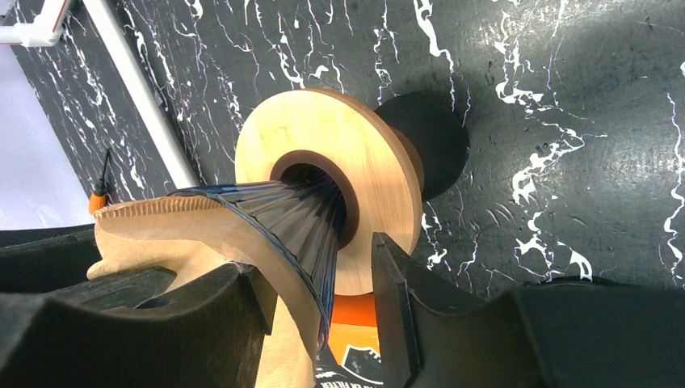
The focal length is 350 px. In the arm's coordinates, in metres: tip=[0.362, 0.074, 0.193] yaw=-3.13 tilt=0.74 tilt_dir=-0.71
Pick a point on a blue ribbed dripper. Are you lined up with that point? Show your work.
Blue ribbed dripper: at (293, 208)
Where the gripper would land if lowered vertically: (324, 239)
Error right in the picture ≈ -0.020 m
Error up in the picture ≈ 0.007 m
Picture right, in the arm's axes = (cos(yaw), sin(yaw)) = (cos(-3.13), sin(-3.13)) = (-1.000, -0.012)
Picture up, in the arm's axes = (-sin(yaw), cos(yaw)) = (0.012, -1.000)
Move = error right × picture right + error up × picture up = -0.020 × (-1.000, -0.012) + 0.007 × (0.012, -1.000) = (0.020, -0.007) m
New position = tip + move = (0.362, 0.074) + (0.020, -0.007) = (0.382, 0.067) m
Length of the move = √(0.020² + (-0.007)²) = 0.021 m
Lined up (within 0.02 m)? 0.021 ≥ 0.02, so no
